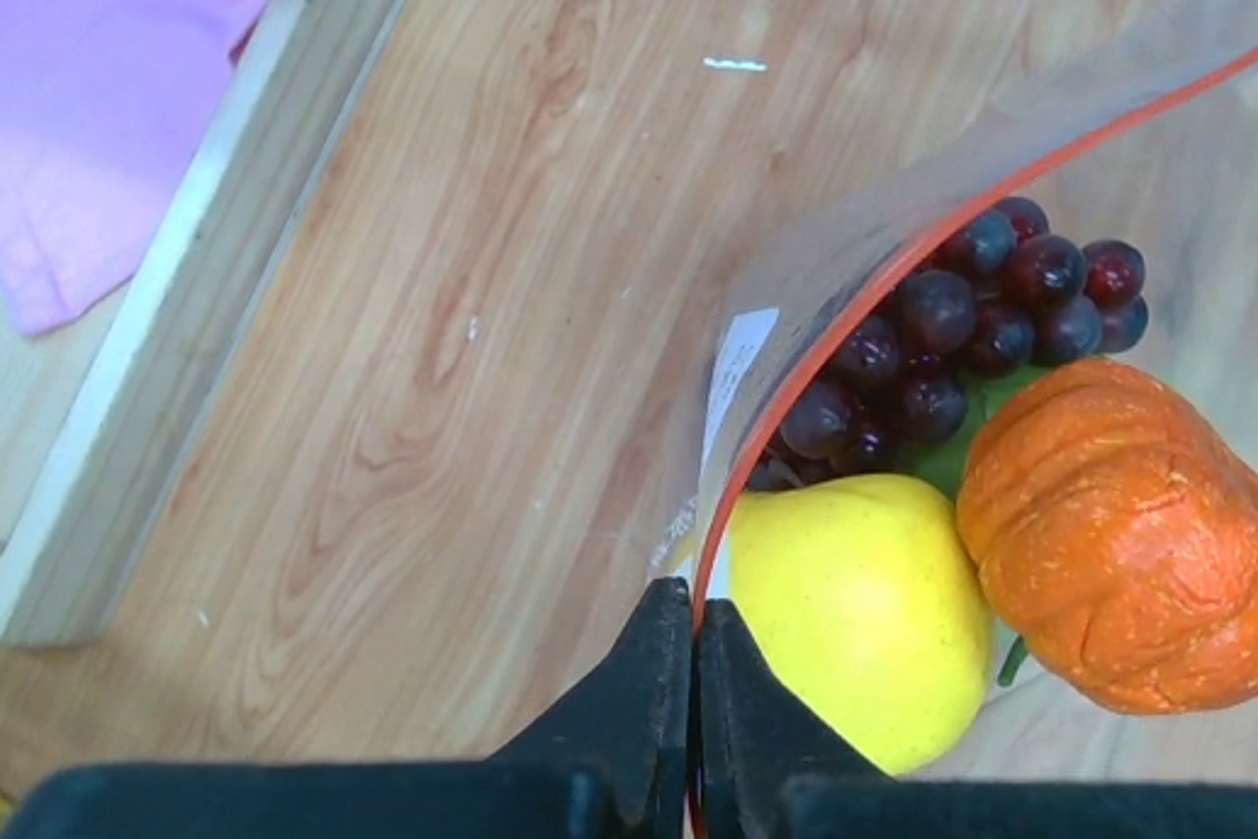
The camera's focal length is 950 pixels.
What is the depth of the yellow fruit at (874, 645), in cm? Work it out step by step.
Physical size: about 6.5 cm
Edges: (817, 487), (917, 763)
Size in pixels = sqrt((917 - 817)^2 + (763 - 487)^2) = 294 px
Distance from the camera = focal length * physical size / size in pixels = 950 * 6.5 / 294 = 21.0 cm
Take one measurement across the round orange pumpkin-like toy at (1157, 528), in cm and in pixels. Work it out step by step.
Physical size: about 5.7 cm
Edges: (1029, 649), (1235, 456)
Size in pixels = sqrt((1235 - 1029)^2 + (649 - 456)^2) = 282 px
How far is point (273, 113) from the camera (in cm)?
37.5
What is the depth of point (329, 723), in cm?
38.1
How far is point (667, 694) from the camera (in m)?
0.098
